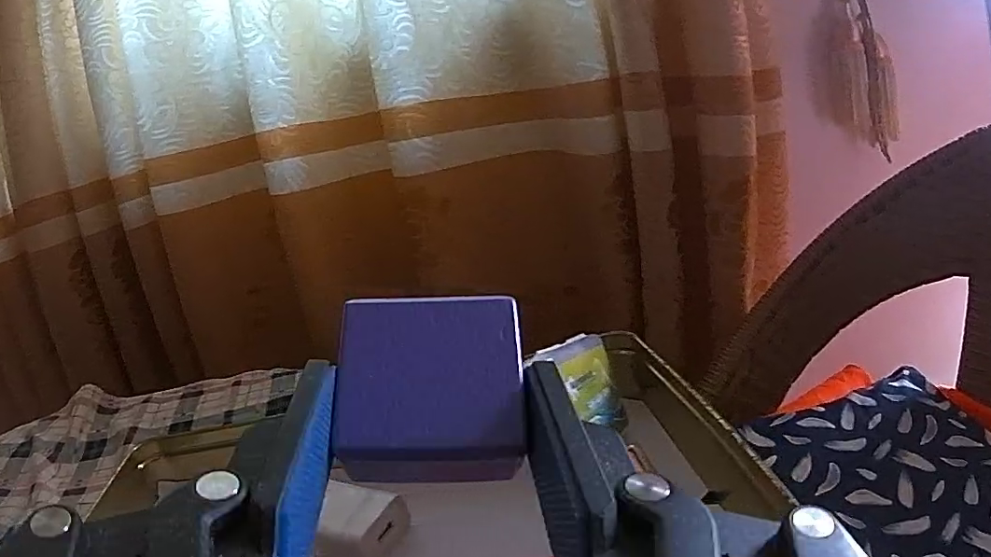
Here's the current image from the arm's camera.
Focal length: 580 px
1. Would the blue toy brick @ 427,370 make it through a 1.6 cm-wide passage? Write 1 for yes and 0 for no.
0
